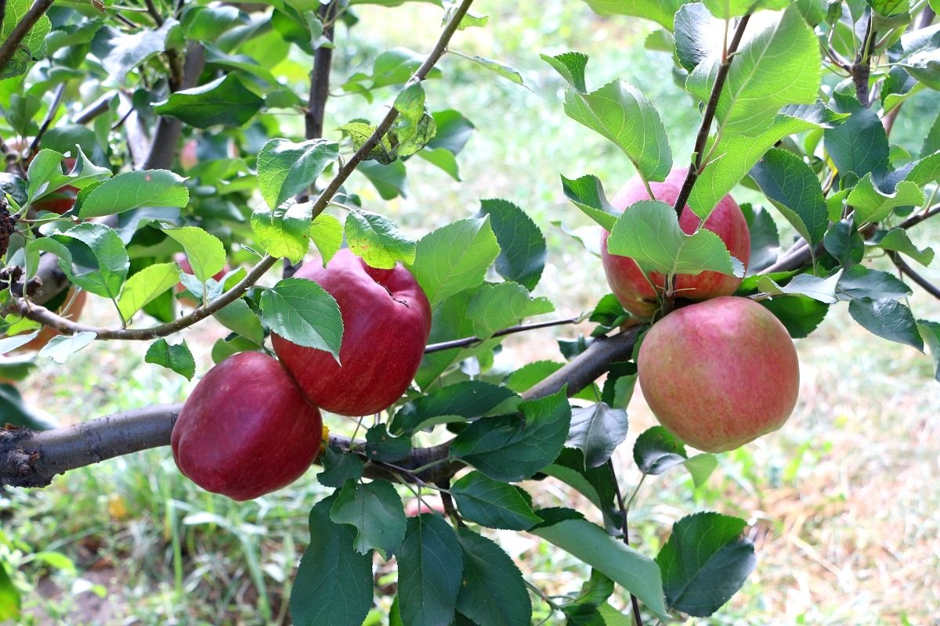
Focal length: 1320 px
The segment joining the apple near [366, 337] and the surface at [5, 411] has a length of 42.0 centimeters.
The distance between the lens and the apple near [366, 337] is 61.0 centimeters.
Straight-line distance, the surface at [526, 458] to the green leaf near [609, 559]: 6.9 centimeters.
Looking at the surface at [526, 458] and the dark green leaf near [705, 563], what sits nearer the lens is the surface at [526, 458].
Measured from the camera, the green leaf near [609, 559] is 63.9 centimeters away.
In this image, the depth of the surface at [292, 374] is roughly 63.7 centimeters.
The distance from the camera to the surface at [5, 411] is 92.2 centimeters.
